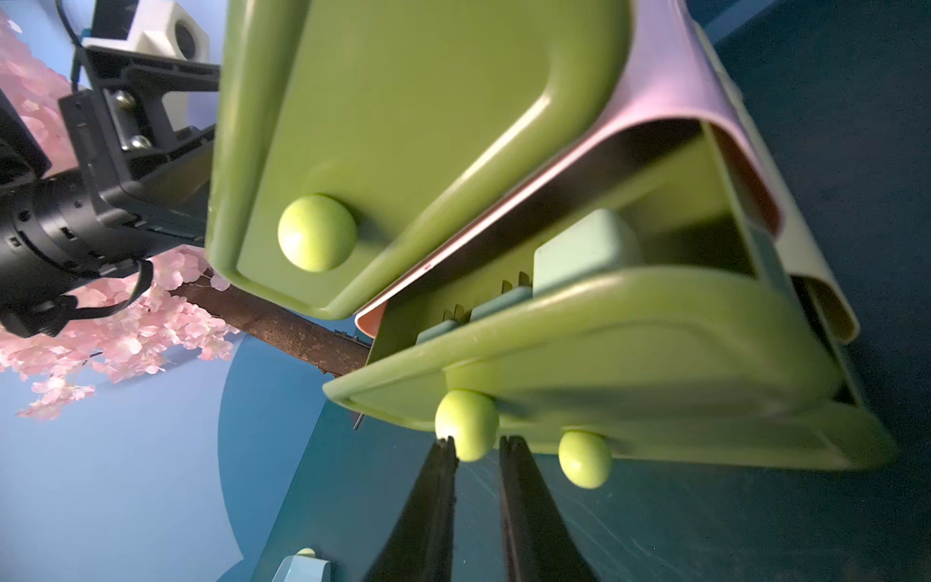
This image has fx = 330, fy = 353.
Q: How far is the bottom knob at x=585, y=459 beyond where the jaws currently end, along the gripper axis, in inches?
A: Approx. 1.2 inches
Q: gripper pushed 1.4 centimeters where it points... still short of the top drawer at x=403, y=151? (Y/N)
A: Y
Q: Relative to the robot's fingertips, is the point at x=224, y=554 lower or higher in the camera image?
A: Lower
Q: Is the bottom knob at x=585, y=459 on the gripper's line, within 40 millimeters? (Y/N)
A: N
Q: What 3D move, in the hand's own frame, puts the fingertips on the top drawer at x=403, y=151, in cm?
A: 2.0 centimeters left, 7.9 centimeters up, 2.5 centimeters forward
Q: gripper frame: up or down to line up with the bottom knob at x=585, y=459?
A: Down
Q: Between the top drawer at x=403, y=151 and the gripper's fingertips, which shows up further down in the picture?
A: The gripper's fingertips
